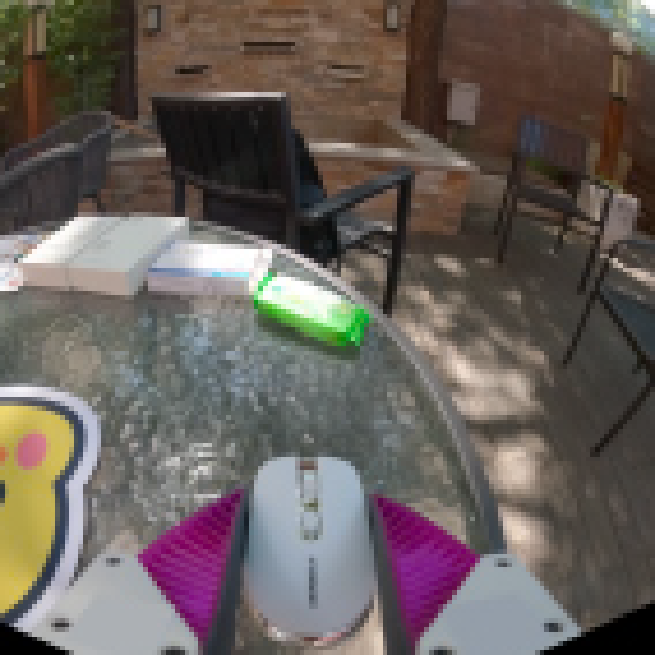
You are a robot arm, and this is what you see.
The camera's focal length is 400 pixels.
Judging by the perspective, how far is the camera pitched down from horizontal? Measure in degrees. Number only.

37

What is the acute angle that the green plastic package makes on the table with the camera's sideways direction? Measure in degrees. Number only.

26

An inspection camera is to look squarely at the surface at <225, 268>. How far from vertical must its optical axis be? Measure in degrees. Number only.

2

